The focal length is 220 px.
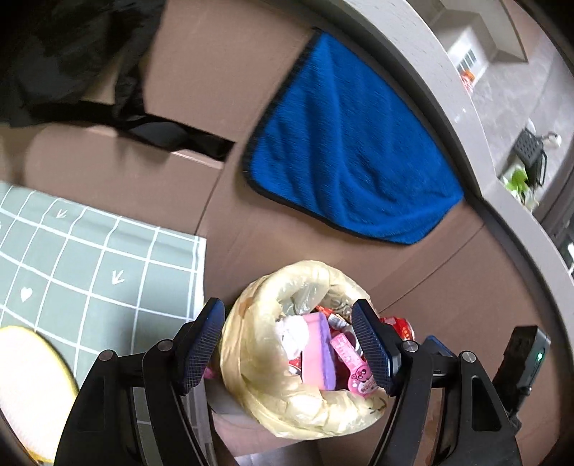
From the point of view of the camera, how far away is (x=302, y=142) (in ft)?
0.594

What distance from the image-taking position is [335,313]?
0.340 meters

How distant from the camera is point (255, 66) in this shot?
0.434 ft

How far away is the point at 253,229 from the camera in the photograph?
263 mm

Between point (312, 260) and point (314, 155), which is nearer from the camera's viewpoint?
point (314, 155)

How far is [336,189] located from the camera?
0.740ft

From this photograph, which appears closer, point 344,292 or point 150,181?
point 150,181

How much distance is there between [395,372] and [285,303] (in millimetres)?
233

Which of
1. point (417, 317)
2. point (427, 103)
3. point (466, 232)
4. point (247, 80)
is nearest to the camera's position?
point (247, 80)

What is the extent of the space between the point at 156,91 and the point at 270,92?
0.096 m

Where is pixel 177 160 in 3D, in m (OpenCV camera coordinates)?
(-0.102, -0.076, 0.177)

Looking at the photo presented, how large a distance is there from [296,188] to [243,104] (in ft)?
0.324

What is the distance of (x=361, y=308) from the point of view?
101 mm

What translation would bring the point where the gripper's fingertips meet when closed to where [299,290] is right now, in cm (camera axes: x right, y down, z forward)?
(1.6, 3.1, 16.4)

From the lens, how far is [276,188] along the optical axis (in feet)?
0.699

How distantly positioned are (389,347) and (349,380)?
0.195 meters

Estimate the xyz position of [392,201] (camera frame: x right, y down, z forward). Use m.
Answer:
(0.140, -0.054, 0.267)

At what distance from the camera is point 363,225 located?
28.9cm

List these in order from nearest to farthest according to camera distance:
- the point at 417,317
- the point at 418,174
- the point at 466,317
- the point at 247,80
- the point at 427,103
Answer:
the point at 247,80 < the point at 427,103 < the point at 418,174 < the point at 466,317 < the point at 417,317

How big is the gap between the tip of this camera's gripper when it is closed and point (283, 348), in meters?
0.098

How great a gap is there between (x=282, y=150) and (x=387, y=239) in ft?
0.747

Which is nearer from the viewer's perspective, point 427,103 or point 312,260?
point 427,103

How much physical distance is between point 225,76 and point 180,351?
184 mm

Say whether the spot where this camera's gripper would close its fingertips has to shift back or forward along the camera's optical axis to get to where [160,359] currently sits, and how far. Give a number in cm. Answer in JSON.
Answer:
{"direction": "back", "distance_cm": 7.0}

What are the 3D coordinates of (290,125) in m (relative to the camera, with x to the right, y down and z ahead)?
(0.002, -0.097, 0.166)

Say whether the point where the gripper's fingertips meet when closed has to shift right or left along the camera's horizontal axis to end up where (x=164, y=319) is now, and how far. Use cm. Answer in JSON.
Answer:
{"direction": "left", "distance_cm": 10.7}

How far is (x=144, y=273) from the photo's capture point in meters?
0.174
